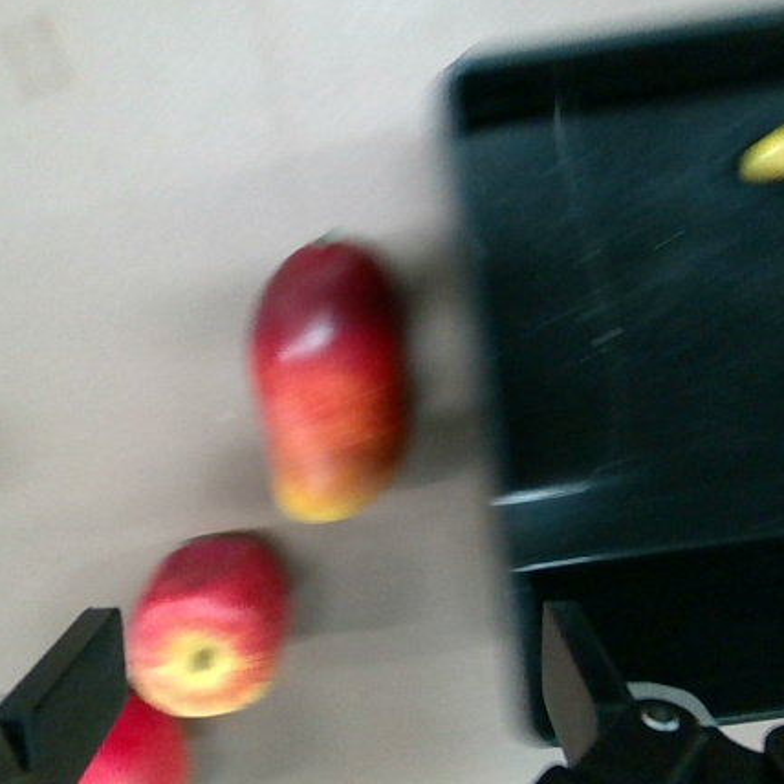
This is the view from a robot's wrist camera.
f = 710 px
- is the small red-yellow apple within 200 mm of the gripper fingertips, measured straight-line? Yes or no?
- yes
- In which horizontal direction in the image should the gripper be moved to line up with the tray located at (x=654, y=363)?
- right
- Toward the tray located at (x=654, y=363) in the image: is the small red-yellow apple moved up or down?
- up
- Does a forward move of 250 mm take the gripper's fingertips past the tray located at (x=654, y=363)? Yes or no?
- yes
